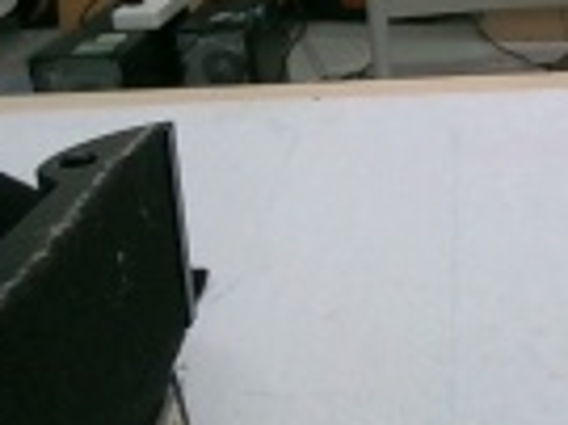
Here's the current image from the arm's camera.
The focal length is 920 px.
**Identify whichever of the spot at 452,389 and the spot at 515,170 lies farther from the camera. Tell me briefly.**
The spot at 515,170 is the more distant one.

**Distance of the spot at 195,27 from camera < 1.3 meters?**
Nope.

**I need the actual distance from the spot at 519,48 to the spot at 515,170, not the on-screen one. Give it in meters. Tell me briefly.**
It comes to 2.407 meters.

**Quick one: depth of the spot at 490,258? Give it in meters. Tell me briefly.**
About 0.303 meters.

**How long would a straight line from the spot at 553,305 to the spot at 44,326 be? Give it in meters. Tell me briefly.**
Just about 0.221 meters.

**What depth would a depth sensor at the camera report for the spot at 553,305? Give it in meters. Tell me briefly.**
Approximately 0.274 meters.

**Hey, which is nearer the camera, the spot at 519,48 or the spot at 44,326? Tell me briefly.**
The spot at 44,326 is the nearer one.

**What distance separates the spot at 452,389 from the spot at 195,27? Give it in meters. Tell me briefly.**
1.690 meters or so.

